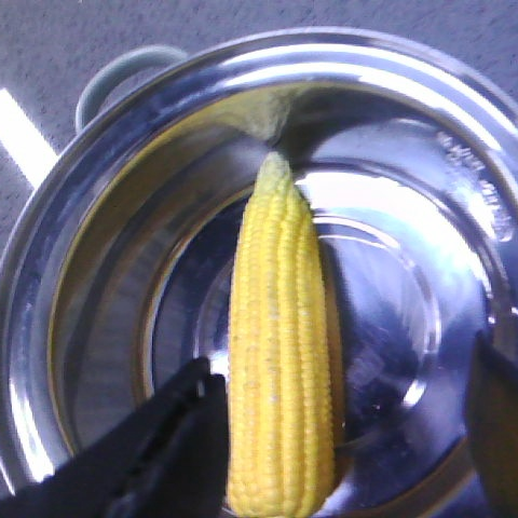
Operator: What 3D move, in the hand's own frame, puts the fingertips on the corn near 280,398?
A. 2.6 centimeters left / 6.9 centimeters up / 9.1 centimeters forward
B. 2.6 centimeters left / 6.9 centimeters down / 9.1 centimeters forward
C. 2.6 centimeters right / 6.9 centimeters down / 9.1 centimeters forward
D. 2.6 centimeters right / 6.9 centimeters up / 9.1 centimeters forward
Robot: B
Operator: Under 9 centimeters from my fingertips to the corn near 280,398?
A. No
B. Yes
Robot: A
